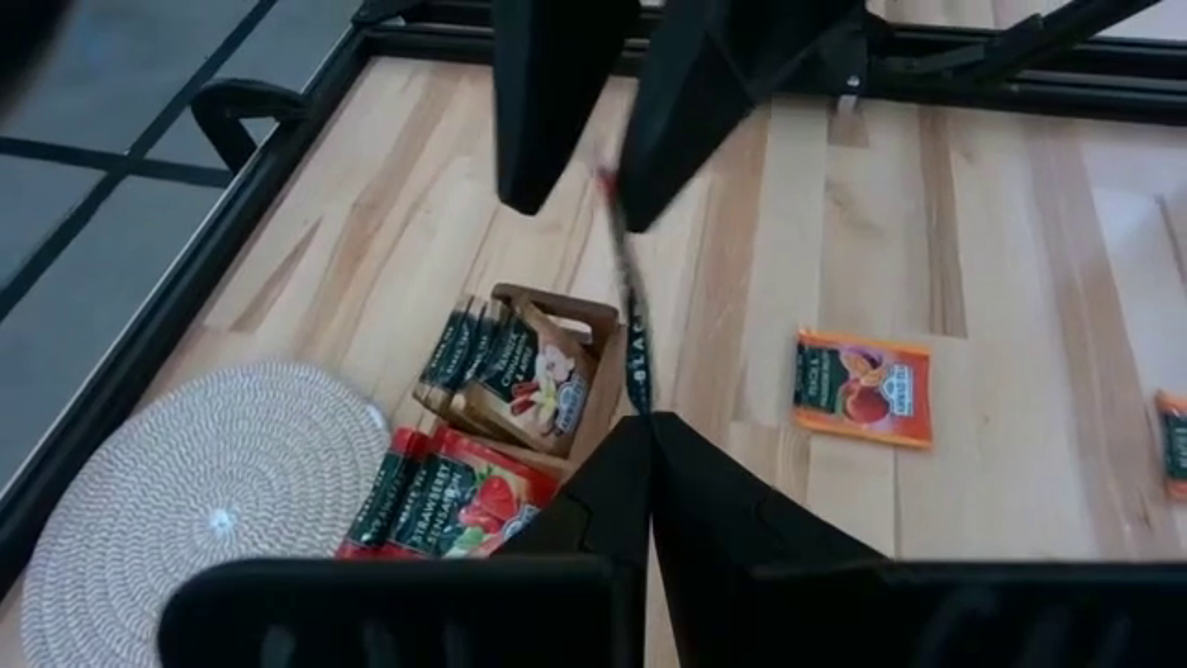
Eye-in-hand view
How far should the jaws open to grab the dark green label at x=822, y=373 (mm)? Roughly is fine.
28
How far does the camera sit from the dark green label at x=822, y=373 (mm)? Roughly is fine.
347
